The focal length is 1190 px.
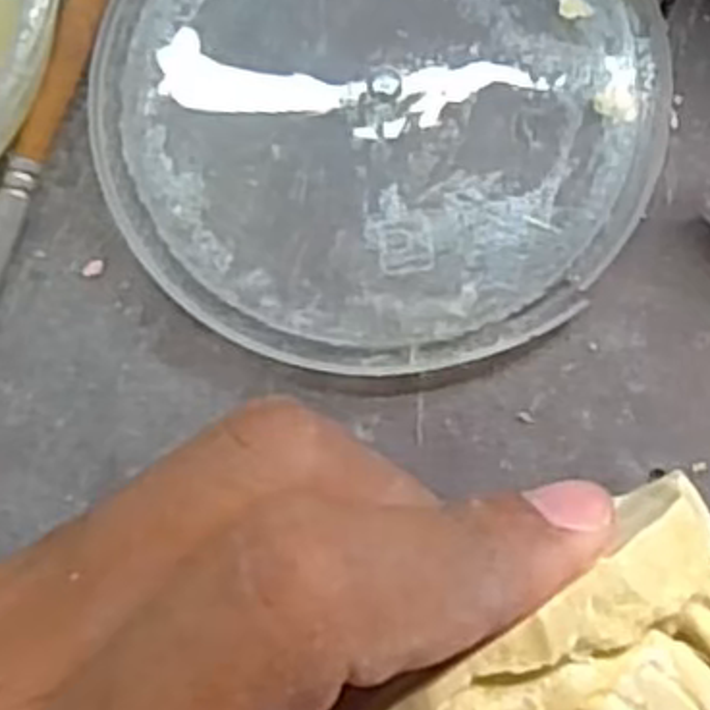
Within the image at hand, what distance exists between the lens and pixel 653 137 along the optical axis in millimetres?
212

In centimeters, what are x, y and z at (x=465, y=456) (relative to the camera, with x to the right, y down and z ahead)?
(2.0, 1.7, 21.3)

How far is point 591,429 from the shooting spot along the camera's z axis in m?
0.211

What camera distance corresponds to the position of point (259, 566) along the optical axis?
0.119 metres

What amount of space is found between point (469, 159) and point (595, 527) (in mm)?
92

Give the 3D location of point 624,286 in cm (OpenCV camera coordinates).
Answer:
(4.9, -1.2, 21.3)

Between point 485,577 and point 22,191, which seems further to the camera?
point 22,191

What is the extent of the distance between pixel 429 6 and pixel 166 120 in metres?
0.053

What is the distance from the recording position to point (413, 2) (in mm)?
222

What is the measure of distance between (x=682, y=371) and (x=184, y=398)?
3.48 inches

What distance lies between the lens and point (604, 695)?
135mm

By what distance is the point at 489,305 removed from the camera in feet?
0.693

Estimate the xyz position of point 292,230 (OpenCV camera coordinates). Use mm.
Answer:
(-11, -23, 219)

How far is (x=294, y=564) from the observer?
11.9 centimetres

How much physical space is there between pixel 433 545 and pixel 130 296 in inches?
4.33

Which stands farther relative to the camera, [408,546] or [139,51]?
[139,51]

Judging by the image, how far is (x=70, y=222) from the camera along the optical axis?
22.6 cm

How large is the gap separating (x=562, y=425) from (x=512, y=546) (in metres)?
0.079

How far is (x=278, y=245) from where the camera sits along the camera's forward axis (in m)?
0.218

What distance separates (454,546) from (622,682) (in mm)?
25

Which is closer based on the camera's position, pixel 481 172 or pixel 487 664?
pixel 487 664
